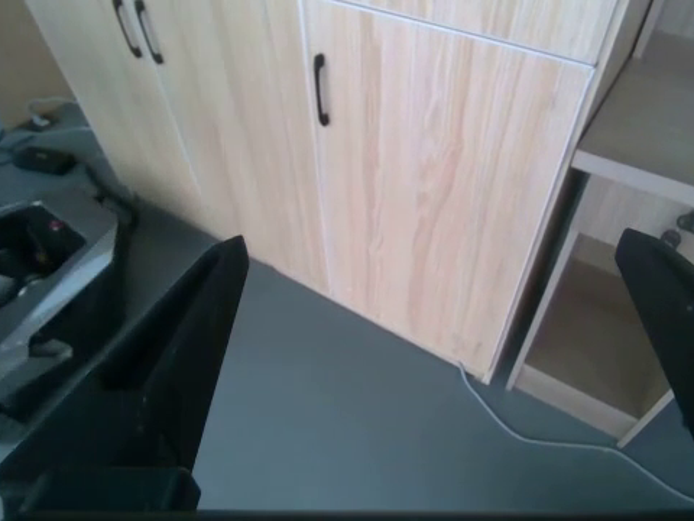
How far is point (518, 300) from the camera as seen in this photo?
0.841 m

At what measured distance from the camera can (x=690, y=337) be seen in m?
0.092

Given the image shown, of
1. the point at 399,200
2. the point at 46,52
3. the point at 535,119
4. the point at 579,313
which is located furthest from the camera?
the point at 46,52

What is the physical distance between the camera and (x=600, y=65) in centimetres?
53.6

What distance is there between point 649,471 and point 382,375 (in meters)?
0.610

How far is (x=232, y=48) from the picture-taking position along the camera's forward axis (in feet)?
2.810

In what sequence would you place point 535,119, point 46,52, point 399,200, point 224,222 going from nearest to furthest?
point 535,119 < point 399,200 < point 224,222 < point 46,52

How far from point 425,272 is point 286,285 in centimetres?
49.7

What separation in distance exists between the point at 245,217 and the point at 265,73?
0.428 meters

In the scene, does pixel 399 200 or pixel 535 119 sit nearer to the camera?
pixel 535 119

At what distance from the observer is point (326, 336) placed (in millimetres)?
1207

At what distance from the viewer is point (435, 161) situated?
0.753 meters

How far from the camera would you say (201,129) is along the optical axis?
106.6 cm

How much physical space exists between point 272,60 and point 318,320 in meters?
0.653

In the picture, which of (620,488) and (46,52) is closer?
(620,488)

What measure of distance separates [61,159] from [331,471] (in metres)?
1.344

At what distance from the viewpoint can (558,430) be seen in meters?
1.020

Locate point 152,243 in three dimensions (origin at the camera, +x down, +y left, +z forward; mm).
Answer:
(-45, 558, 1426)

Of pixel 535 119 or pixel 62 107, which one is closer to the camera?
pixel 535 119

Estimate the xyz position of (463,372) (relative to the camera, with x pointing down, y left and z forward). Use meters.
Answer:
(0.272, -0.281, 1.119)

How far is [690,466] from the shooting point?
37.14 inches

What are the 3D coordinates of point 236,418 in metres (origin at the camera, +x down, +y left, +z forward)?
(0.360, 0.247, 1.088)

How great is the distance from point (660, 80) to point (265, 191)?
2.538 ft
